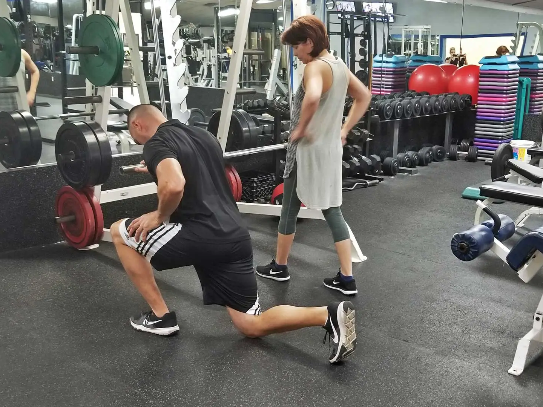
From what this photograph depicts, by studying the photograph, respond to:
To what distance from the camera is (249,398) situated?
1834 millimetres

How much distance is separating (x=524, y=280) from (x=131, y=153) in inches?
110

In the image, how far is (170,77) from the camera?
2.98 metres

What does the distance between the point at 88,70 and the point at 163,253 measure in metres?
1.56

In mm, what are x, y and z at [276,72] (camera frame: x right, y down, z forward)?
(57, -1403, 5823)

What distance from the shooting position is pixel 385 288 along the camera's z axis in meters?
2.78

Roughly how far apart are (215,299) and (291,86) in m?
2.08

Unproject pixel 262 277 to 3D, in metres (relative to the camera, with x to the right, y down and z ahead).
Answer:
(-0.05, 0.40, 2.96)

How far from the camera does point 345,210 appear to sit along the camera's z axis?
4.42 m

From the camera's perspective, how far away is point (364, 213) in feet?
14.1

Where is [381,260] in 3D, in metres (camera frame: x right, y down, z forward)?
(0.65, 0.34, 3.21)

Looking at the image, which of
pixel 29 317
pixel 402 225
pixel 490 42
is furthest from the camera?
pixel 490 42

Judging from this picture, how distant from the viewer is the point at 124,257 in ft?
7.25

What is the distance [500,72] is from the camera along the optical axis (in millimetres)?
6308

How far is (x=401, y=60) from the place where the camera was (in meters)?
7.00

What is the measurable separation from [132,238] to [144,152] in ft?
1.16

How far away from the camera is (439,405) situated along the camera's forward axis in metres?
1.78

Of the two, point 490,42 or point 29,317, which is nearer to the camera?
point 29,317

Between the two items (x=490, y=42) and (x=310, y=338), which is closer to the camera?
(x=310, y=338)

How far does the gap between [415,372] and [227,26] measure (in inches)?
169

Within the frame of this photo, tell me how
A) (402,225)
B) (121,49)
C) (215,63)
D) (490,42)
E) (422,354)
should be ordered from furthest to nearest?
(490,42)
(215,63)
(402,225)
(121,49)
(422,354)

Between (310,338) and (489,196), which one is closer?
(310,338)

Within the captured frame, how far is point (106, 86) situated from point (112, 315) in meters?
1.42
